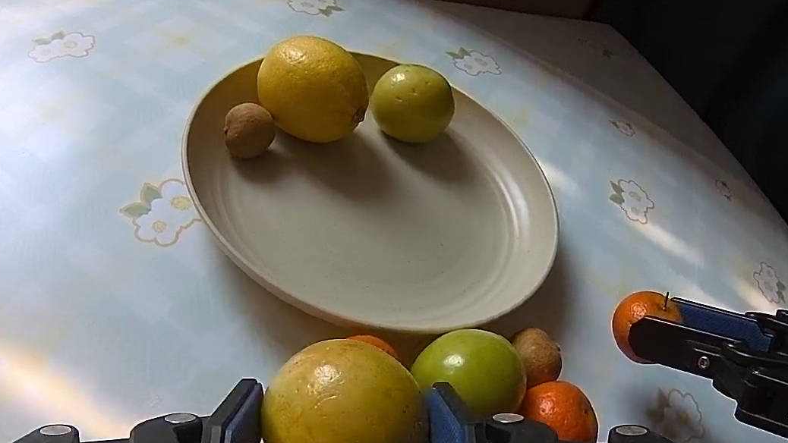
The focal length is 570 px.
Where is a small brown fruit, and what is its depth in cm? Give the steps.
Pixel: (248, 123)
Edges: (250, 103), (250, 158)
Apparent span = 158 - 103 = 55 px
Real span ≈ 2.8 cm
Distance = focal length × real span / apparent span = 570 × 2.8 / 55 = 29.0 cm
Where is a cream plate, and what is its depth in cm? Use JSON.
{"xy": [367, 229], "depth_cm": 28.3}
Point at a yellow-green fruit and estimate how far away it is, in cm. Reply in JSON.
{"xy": [341, 417], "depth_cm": 12.8}
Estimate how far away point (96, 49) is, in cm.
32.7
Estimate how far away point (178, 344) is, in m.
0.223
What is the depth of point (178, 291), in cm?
23.8
